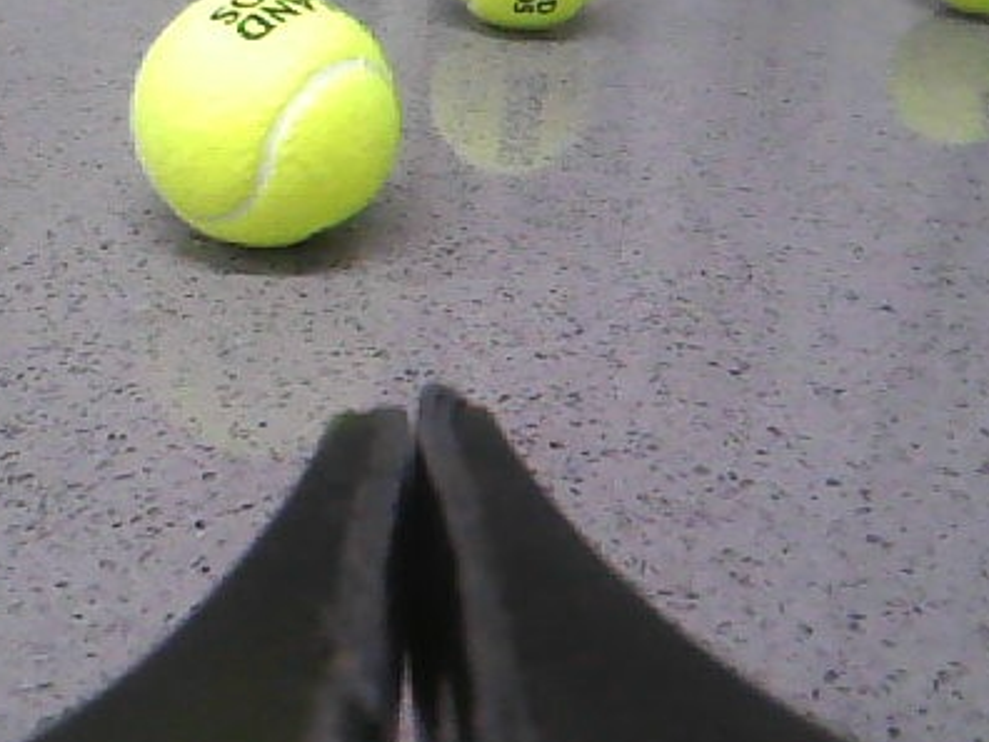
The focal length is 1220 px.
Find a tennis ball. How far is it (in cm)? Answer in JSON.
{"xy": [265, 111], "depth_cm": 28.6}
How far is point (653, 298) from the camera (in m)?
0.315
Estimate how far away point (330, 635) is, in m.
0.077
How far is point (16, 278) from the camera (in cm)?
30.4
